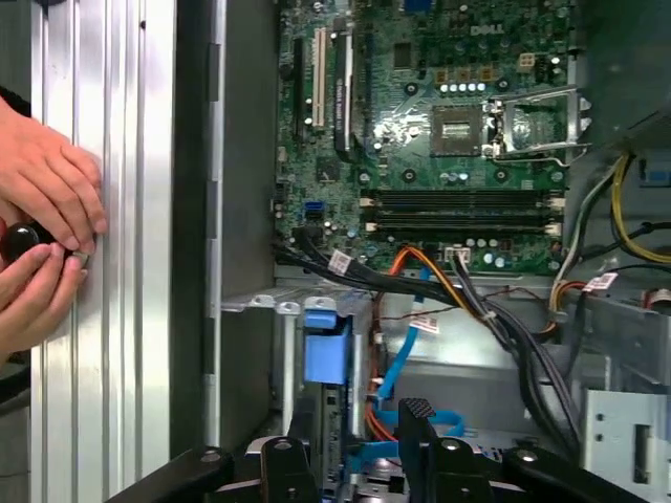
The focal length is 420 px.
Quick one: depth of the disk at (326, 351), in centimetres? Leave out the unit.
23.3
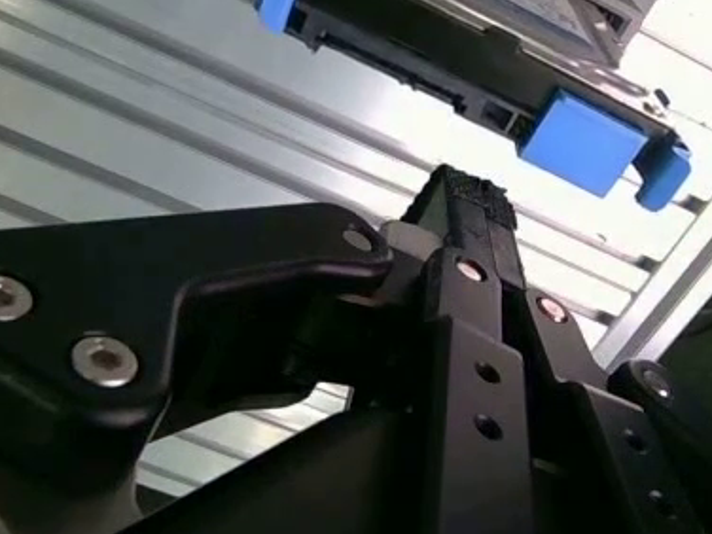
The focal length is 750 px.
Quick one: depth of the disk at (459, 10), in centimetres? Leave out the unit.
17.7
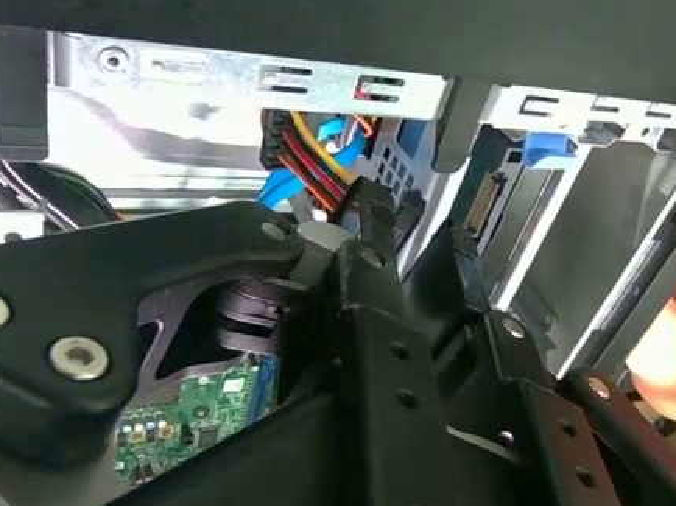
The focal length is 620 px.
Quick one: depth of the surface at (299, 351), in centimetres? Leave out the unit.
11.4
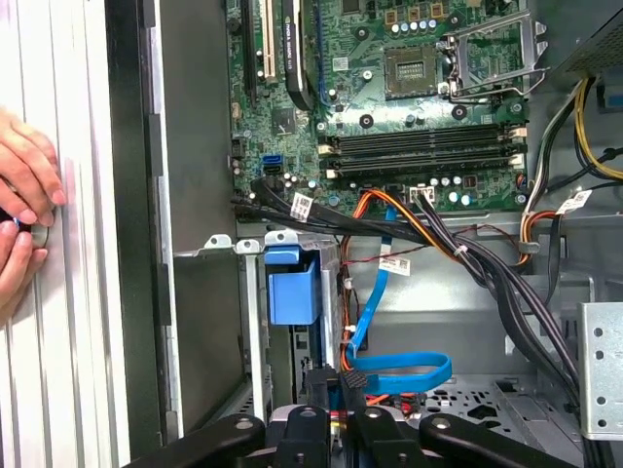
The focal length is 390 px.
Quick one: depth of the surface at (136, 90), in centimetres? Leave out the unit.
19.2
